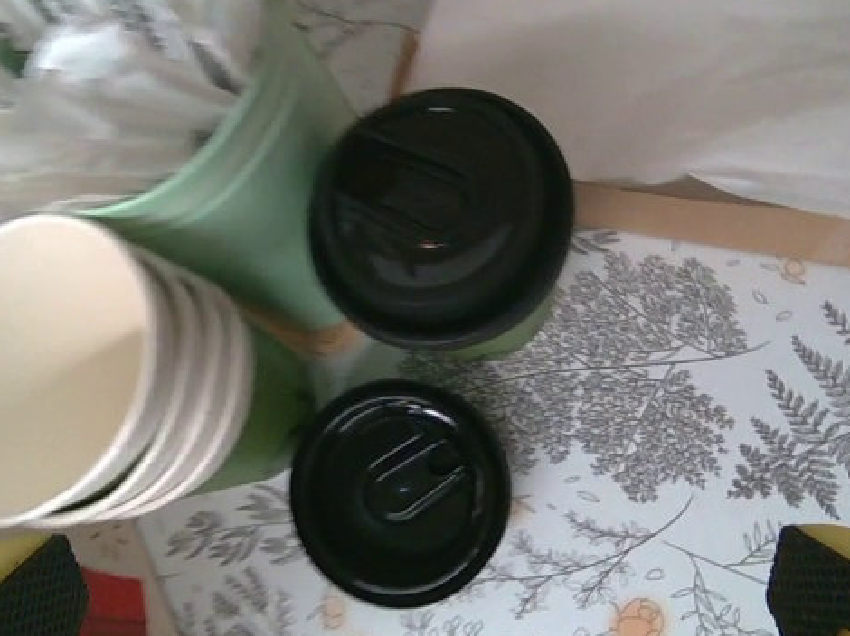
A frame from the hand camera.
**Question:** If the cardboard carrier swapped spots with whatever lies at the centre of the frame, would the cardboard carrier head right or left?
**Answer:** Left

**Question:** After swapping the cardboard carrier with the black lid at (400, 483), is the cardboard carrier on the right or left side of the black lid, as seen by the camera?
**Answer:** Left

**Question:** Treating the image as a 2D array with row 0 at the bottom, is the cardboard carrier in a higher-numbered row than the black lid?
**Answer:** Yes

